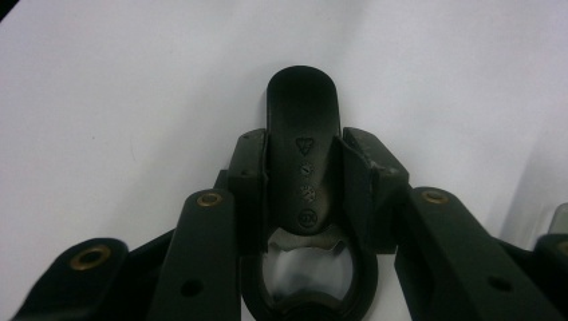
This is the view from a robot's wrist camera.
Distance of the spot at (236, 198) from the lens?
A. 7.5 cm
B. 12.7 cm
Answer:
A.
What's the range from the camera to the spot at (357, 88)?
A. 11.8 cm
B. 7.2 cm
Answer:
A.
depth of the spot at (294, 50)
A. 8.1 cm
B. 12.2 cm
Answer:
B.
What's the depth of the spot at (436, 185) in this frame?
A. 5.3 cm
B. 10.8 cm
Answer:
B.
